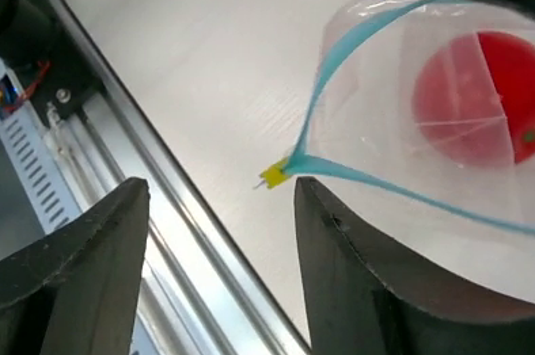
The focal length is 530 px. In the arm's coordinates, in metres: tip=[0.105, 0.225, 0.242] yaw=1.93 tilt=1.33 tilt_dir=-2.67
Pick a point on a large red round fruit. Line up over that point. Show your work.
Large red round fruit: pixel (455, 102)
Where the gripper would land: (363, 284)
Gap right in the image: about 0.075 m
Gap up in the image: about 0.111 m
Image right, in the arm's axes = (cos(yaw), sin(yaw)) = (cos(1.93), sin(1.93)) = (-0.352, 0.936)
Image up, in the arm's axes = (-sin(yaw), cos(yaw)) = (-0.936, -0.352)
Move = gap right * image right + gap up * image up = 0.075 * (-0.352, 0.936) + 0.111 * (-0.936, -0.352) = (-0.130, 0.031) m
New position = tip + move = (0.105, 0.225) + (-0.130, 0.031) = (-0.025, 0.256) m
Distance to move = sqrt((-0.130)^2 + 0.031^2) = 0.134 m
Lined up before the move (within 0.02 m)? 0.134 >= 0.02, so no
